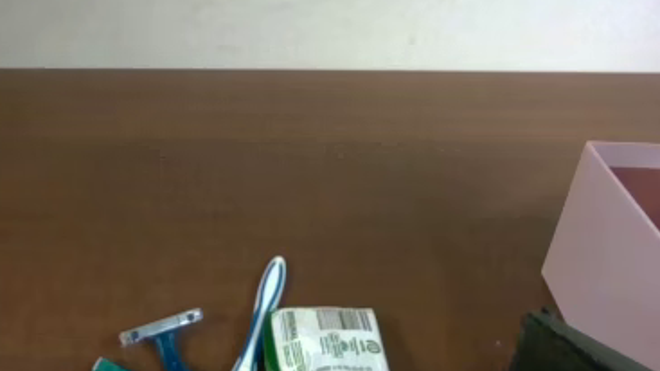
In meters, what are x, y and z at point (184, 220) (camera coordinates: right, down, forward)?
(-0.101, 0.024, 0.397)

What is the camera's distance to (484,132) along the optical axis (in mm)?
533

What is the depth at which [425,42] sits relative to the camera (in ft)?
2.05

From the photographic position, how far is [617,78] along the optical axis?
2.136 feet

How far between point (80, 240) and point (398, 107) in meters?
0.32

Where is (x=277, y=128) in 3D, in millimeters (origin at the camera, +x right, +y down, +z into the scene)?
(-47, -50, 515)

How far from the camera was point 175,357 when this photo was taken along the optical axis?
0.967ft

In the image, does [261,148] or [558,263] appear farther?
[261,148]

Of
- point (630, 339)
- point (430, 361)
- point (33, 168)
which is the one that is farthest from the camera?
point (33, 168)

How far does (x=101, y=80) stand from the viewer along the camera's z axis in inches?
22.70

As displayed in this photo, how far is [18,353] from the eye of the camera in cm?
29.3

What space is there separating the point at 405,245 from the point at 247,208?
111 mm

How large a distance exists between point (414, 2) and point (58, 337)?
460 millimetres

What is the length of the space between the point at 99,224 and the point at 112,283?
6.0 cm

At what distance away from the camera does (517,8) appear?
0.61 metres

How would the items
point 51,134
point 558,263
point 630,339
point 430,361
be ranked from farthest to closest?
point 51,134
point 558,263
point 430,361
point 630,339

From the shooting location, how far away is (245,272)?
36.1 cm

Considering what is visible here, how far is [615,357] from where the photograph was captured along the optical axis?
0.279 ft

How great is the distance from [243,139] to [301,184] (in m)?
0.08

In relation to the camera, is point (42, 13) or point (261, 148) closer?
point (261, 148)

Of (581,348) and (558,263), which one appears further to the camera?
(558,263)

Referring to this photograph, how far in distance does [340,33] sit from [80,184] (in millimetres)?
317

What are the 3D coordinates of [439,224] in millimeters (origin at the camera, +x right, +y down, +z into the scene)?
(72, 25, 418)
